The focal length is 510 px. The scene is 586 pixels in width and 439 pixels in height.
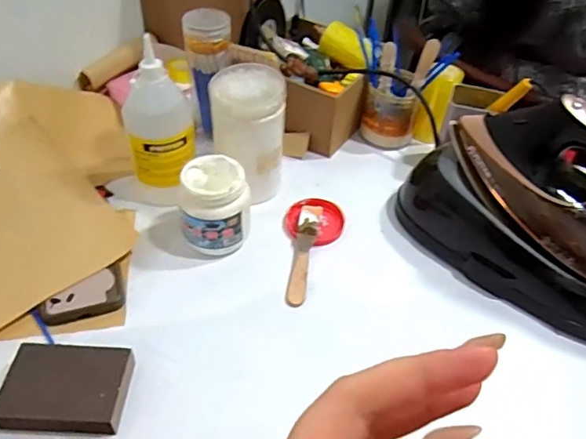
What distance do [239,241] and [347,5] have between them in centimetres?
118.1

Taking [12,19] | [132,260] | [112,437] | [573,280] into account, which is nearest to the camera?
[112,437]

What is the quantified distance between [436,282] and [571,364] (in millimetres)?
159

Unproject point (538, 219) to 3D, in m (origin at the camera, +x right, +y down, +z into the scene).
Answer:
(0.254, 0.000, 0.515)

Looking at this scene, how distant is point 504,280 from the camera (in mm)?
548

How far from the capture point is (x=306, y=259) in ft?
1.875

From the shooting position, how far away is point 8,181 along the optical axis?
1.911ft

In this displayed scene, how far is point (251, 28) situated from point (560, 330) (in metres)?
0.546

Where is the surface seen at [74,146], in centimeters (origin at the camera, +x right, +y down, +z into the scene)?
(-27.4, -9.2, 65.2)

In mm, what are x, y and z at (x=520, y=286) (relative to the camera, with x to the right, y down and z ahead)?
(248, 73, 543)

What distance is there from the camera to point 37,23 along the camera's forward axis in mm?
708

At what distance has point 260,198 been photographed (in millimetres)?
636

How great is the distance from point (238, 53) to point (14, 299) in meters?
0.393

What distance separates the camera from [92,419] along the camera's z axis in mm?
420

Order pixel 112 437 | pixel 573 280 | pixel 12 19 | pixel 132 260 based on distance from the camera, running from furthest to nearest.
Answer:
1. pixel 12 19
2. pixel 132 260
3. pixel 573 280
4. pixel 112 437

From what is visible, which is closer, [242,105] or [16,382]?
[16,382]

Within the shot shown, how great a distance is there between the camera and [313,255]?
57.9 cm

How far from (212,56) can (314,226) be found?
0.785ft

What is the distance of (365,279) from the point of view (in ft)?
1.856

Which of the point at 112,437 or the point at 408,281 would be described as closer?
the point at 112,437

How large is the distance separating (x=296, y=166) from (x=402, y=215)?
0.547 ft

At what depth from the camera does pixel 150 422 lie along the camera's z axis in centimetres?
45.0

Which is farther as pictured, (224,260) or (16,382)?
(224,260)
